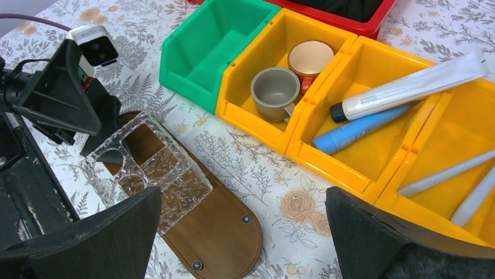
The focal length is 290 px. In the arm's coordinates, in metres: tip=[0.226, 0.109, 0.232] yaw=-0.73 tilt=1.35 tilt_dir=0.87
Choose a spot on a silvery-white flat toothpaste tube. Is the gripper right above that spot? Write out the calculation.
Silvery-white flat toothpaste tube: at (414, 84)
Spot straight below the gripper: (276, 258)
Gap right in the image: about 0.174 m
Gap up in the image: about 0.173 m
Image right, in the arm's axes = (cos(yaw), sin(yaw)) = (cos(-0.73), sin(-0.73)) = (0.745, -0.667)
Image up, in the arm's axes = (-sin(yaw), cos(yaw)) = (0.667, 0.745)
Move = gap right * image right + gap up * image up = 0.174 * (0.745, -0.667) + 0.173 * (0.667, 0.745) = (0.245, 0.013) m
New position = tip + move = (0.226, 0.109) + (0.245, 0.013) = (0.471, 0.122) m
Distance to move = sqrt(0.245^2 + 0.013^2) = 0.245 m
Lined up (within 0.02 m)? 0.245 >= 0.02, so no
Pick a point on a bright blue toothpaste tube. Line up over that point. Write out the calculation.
Bright blue toothpaste tube: at (360, 127)
Spot straight below the gripper: (276, 258)
Gap right in the image: about 0.117 m
Gap up in the image: about 0.150 m
Image right, in the arm's axes = (cos(yaw), sin(yaw)) = (cos(-0.73), sin(-0.73)) = (0.745, -0.667)
Image up, in the arm's axes = (-sin(yaw), cos(yaw)) = (0.667, 0.745)
Move = gap right * image right + gap up * image up = 0.117 * (0.745, -0.667) + 0.150 * (0.667, 0.745) = (0.187, 0.034) m
New position = tip + move = (0.226, 0.109) + (0.187, 0.034) = (0.413, 0.143) m
Distance to move = sqrt(0.187^2 + 0.034^2) = 0.190 m
Lined up to begin with (within 0.02 m)? 0.190 >= 0.02, so no
